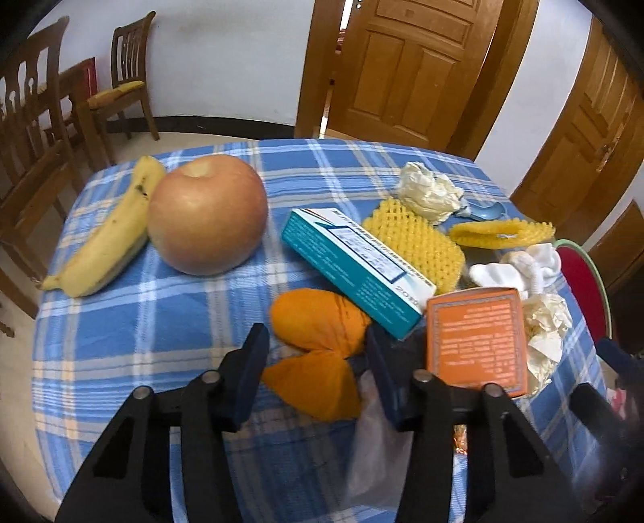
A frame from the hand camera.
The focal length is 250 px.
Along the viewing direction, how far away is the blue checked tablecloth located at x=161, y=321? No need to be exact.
The depth of the blue checked tablecloth located at x=161, y=321 is 120 mm.
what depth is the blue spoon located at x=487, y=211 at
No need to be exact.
The blue spoon located at x=487, y=211 appears at a camera distance of 228 mm.
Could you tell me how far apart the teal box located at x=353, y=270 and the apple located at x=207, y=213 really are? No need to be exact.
The teal box located at x=353, y=270 and the apple located at x=207, y=213 sit about 74 mm from each other.
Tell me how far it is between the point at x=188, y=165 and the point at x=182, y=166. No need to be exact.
The distance of the point at x=188, y=165 from the point at x=182, y=166 is about 4 mm.
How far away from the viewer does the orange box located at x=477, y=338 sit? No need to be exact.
Looking through the camera, the orange box located at x=477, y=338 is about 83 mm away.
